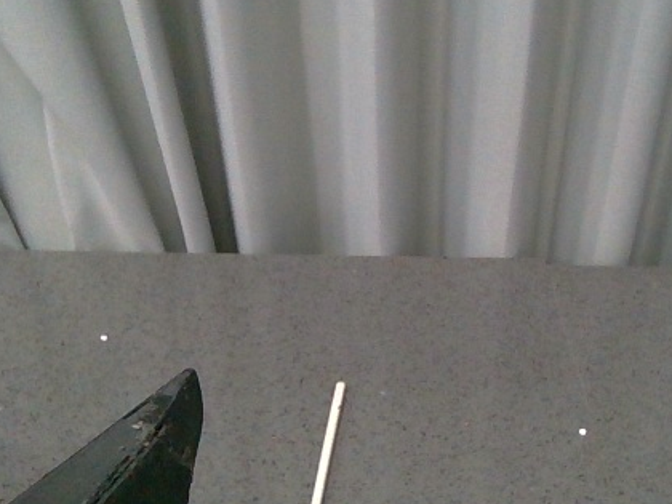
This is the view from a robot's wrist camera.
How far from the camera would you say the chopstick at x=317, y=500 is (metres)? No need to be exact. 0.42 m
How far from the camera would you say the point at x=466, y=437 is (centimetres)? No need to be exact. 45 cm
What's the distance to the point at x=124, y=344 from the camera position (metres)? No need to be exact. 0.57 m
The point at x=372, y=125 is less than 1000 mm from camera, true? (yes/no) yes
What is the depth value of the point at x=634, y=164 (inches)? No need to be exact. 23 in
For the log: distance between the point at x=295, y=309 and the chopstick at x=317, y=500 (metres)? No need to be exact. 0.21 m
